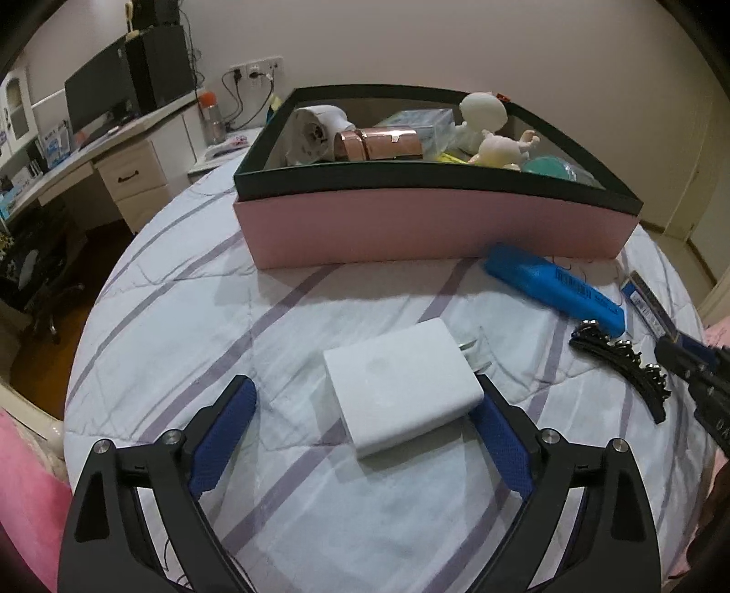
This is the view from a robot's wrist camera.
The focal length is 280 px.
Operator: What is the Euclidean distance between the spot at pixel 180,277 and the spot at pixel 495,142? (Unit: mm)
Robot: 255 millimeters
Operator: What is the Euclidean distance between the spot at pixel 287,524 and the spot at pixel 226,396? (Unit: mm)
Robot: 52 millimeters
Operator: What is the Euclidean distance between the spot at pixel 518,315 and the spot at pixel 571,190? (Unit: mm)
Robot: 81 millimeters
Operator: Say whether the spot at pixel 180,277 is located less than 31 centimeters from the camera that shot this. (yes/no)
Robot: Yes
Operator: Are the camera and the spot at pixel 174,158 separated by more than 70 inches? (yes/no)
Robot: No
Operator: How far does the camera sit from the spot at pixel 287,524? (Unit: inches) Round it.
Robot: 3 inches
